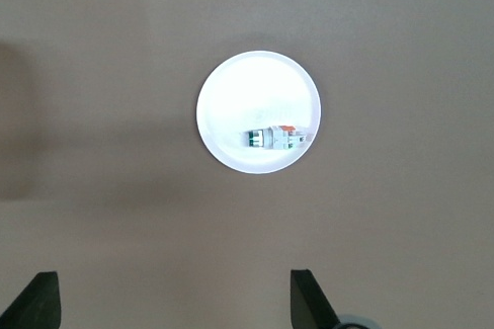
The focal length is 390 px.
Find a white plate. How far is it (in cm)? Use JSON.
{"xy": [260, 89], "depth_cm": 59.0}
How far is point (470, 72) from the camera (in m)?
0.58
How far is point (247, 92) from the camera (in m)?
0.59
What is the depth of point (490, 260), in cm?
62.9
